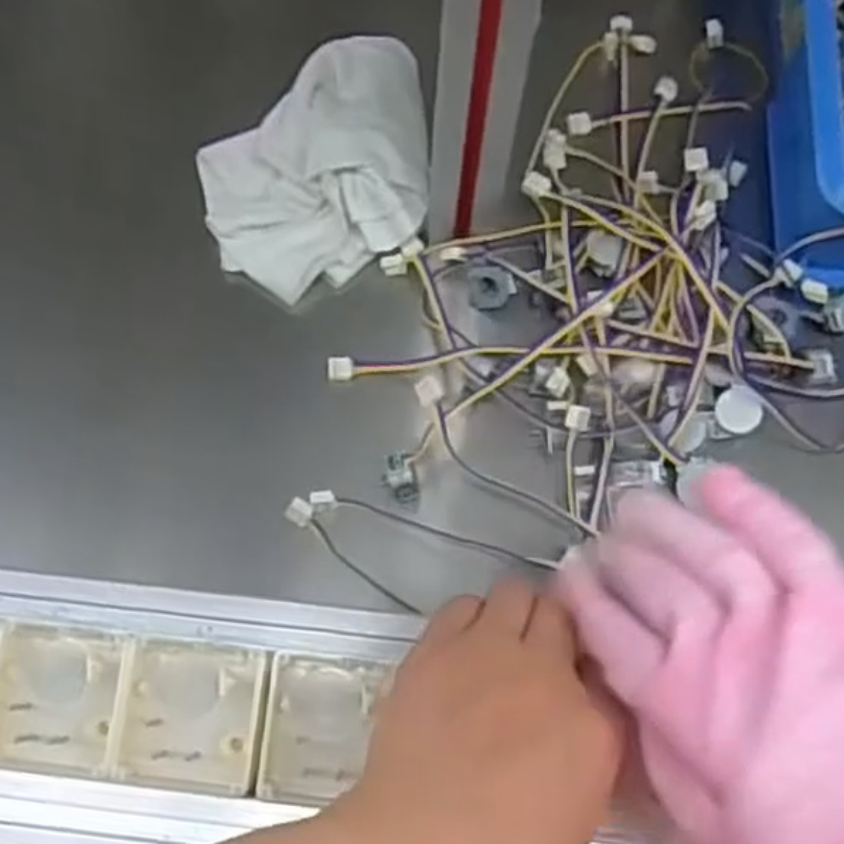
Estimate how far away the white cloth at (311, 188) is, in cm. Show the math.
Edge pixels: (337, 38), (335, 289)
Actual size ≈ 14.9 cm
Size in the image = sqrt((337 - 335)^2 + (289 - 38)^2) = 251 px
Focal length ≈ 980 px
Depth = focal length * actual size / size in the image = 980 * 14.9 / 251 = 58.2 cm
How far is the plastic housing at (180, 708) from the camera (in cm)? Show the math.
Edge pixels: (199, 643), (180, 789)
Actual size ≈ 5.3 cm
Size in the image = sqrt((199 - 180)^2 + (789 - 643)^2) = 147 px
Depth = focal length * actual size / size in the image = 980 * 5.3 / 147 = 35.3 cm
